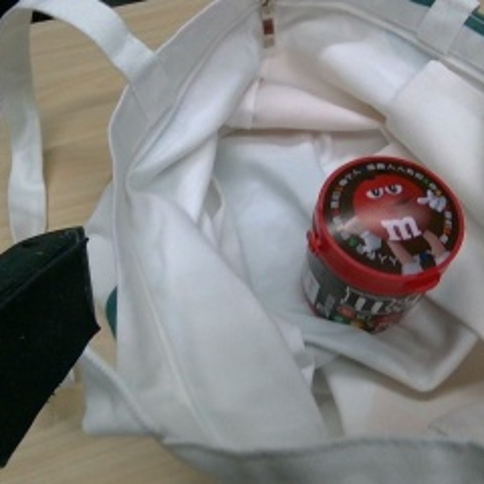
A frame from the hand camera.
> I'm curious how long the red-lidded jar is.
0.082 m
